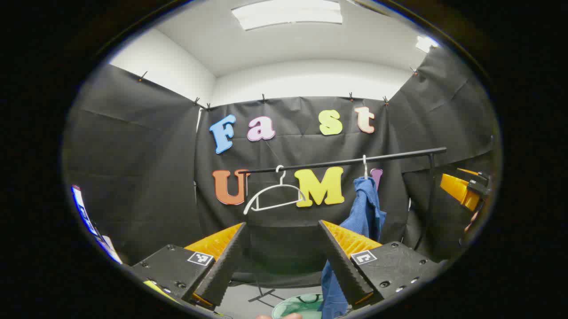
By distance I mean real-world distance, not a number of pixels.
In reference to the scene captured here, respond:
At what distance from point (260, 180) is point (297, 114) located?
61.0 cm

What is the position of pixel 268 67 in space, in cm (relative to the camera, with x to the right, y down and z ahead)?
(-19.8, -160.0, 163.4)

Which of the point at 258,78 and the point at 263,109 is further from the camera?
the point at 258,78

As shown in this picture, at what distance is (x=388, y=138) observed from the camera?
3.027 feet

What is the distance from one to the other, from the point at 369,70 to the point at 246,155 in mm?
2385

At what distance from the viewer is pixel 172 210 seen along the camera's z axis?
0.645 metres

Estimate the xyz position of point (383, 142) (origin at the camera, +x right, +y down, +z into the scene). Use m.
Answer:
(0.808, -0.189, 0.916)

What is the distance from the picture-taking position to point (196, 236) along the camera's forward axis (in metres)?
0.778

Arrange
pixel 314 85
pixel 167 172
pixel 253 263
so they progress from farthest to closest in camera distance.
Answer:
pixel 314 85
pixel 253 263
pixel 167 172

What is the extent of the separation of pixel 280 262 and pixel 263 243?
10.05 inches

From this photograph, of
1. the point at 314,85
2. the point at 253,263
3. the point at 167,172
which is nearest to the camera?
the point at 167,172

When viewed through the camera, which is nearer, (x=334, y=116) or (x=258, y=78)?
(x=334, y=116)

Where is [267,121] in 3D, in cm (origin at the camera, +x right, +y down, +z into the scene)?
(-11.0, -35.6, 101.1)

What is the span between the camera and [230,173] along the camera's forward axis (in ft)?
3.175

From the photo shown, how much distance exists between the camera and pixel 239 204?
36.52 inches

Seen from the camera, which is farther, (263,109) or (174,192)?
(263,109)

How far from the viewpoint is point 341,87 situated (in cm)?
149.3

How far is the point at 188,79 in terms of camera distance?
1.173m

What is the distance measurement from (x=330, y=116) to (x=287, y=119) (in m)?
0.331

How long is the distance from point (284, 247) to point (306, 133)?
3.107 ft

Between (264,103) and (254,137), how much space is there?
0.333 meters

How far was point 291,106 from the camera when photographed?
1.016 meters

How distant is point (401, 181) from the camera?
78.9 cm
